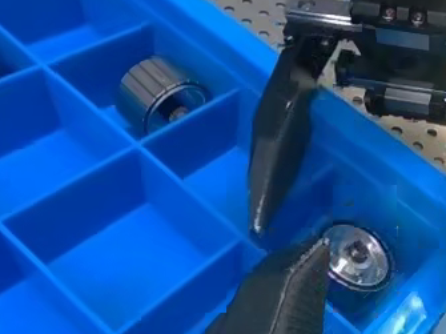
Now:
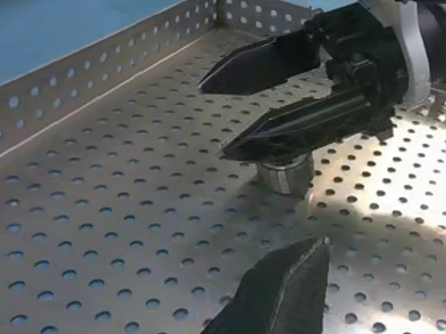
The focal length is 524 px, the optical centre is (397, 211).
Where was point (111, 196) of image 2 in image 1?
out of view
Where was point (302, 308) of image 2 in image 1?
on the gripper
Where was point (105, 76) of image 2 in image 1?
out of view
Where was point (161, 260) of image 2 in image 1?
out of view
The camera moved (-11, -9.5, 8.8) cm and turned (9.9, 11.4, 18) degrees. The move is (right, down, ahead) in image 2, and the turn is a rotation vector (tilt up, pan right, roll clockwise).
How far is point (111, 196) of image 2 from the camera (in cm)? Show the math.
Same point in image 1: out of view, so can't triangulate
Depth ≈ 28.8 cm
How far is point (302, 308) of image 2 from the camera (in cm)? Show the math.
Same point in image 1: it moves with the camera, so can't triangulate
Depth ≈ 8.6 cm
